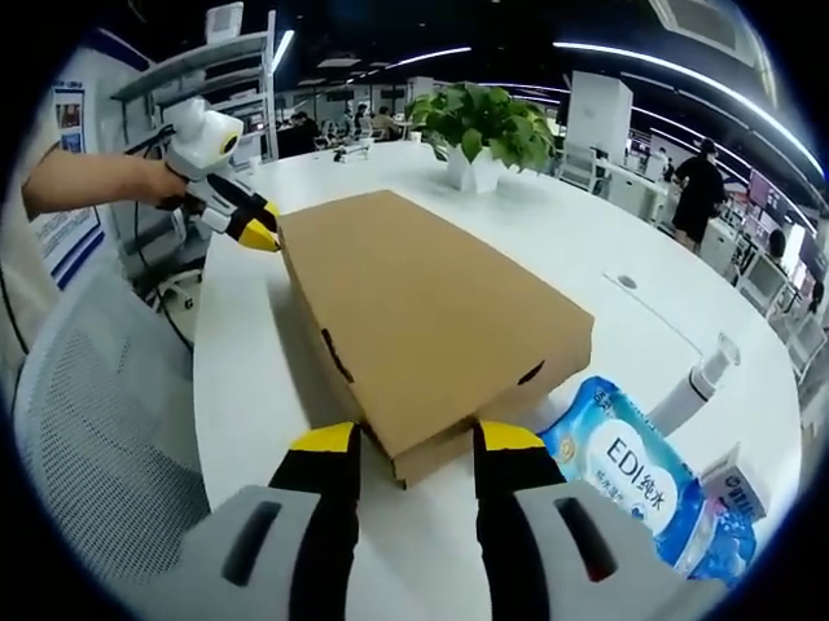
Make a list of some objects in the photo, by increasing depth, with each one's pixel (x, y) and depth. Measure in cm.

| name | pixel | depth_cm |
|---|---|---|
| green potted plant | [481, 132] | 50.9 |
| gray mesh chair | [578, 167] | 246.6 |
| white pillar | [417, 86] | 489.4 |

